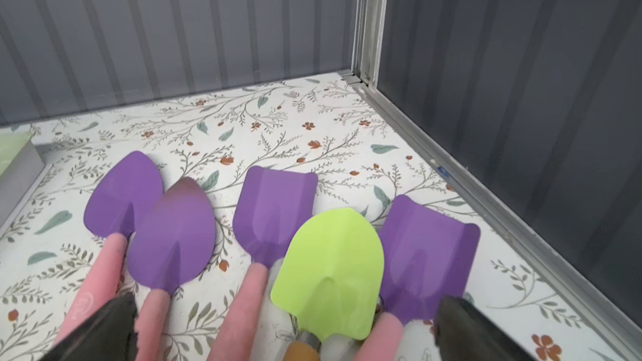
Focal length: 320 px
Estimate how far from the lens the shovel at pixel x=328, y=282 is.
Answer:
24.2 centimeters.
Determine if the shovel at pixel x=328, y=282 is positioned left of the end effector. Reply YES or NO.
Answer:
NO.
